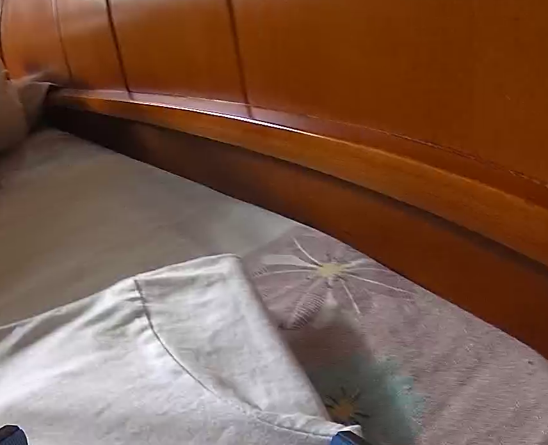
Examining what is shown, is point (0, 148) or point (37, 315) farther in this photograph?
point (0, 148)

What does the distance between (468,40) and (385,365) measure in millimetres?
156

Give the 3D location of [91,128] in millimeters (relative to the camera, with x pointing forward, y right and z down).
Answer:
(703, -278, -158)

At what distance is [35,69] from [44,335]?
3.017 ft

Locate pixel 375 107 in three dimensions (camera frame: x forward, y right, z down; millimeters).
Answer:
(265, 59, -67)

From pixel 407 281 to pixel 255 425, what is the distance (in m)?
0.138

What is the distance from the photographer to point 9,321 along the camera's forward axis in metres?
0.278

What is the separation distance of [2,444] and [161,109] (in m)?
0.393

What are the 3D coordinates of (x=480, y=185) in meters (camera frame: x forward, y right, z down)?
(0.200, 0.093, -0.020)

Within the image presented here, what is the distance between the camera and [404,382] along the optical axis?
7.59 inches

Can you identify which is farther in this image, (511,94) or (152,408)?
(511,94)

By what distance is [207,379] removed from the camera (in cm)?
17.7

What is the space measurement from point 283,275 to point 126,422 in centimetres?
13.6

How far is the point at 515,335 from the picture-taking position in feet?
0.721

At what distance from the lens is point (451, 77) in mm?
216

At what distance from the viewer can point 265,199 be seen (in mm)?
383

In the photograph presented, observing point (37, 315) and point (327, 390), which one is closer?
point (327, 390)

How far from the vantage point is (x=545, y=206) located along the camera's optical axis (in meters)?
0.178

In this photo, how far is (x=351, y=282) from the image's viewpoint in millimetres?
262

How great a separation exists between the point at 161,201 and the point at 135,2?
234 mm

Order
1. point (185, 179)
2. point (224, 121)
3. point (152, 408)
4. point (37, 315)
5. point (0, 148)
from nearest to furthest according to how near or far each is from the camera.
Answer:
point (152, 408) → point (37, 315) → point (224, 121) → point (185, 179) → point (0, 148)

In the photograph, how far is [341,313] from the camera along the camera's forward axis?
0.239m

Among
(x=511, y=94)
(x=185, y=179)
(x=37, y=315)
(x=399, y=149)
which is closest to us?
(x=511, y=94)
